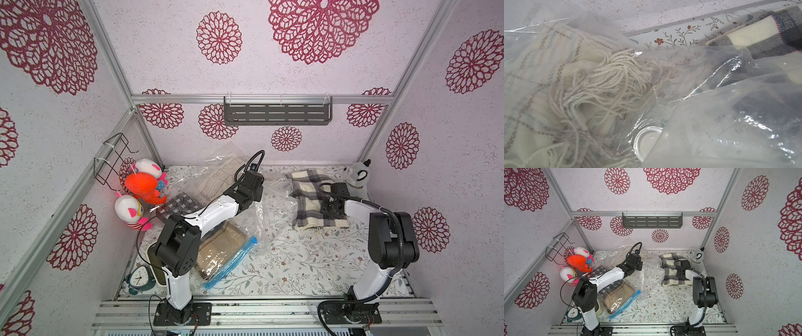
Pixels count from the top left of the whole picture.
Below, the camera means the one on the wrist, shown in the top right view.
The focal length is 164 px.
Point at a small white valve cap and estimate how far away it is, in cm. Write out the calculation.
Position in the image: (647, 142)
Opposite edges: (636, 154), (653, 126)
Span in the image = sqrt((653 - 636)^2 + (154 - 126)^2) = 33 px
Actual span ≈ 5.2 cm
Depth = focal length * actual span / span in the image = 164 * 5.2 / 33 = 25.8 cm
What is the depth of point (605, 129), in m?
0.28
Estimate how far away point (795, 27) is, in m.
0.29
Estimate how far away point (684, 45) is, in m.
0.35
